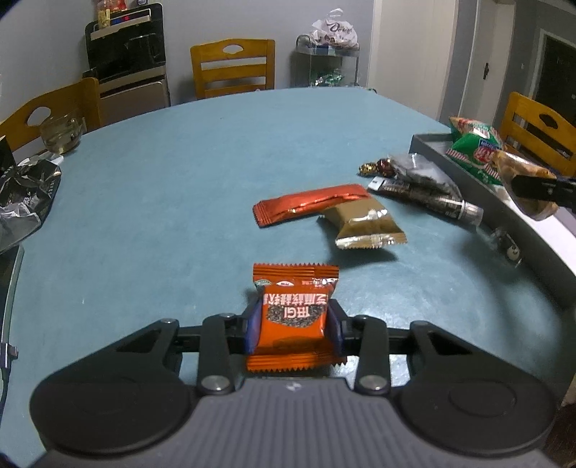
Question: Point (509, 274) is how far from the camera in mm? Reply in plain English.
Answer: I'd estimate 201 mm.

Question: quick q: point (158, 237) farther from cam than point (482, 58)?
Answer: no

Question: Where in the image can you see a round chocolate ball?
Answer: No round chocolate ball in view, so I can't say.

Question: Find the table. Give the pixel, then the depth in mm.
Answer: (180, 180), 300 mm

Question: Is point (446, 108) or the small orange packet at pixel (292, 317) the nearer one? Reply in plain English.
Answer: The small orange packet at pixel (292, 317) is closer to the camera.

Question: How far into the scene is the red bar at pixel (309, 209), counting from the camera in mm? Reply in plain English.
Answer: About 246 mm.

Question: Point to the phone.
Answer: The camera can't see the phone from here.

